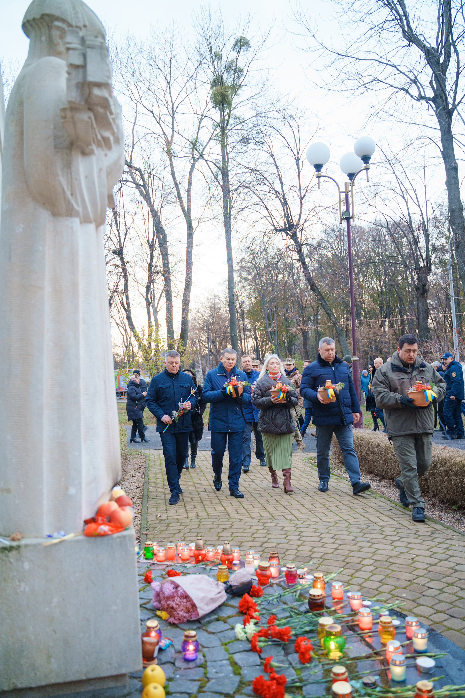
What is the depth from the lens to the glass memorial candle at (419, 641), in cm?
280.9
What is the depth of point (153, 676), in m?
2.441
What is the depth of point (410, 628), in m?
2.957
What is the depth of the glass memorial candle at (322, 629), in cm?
294.1
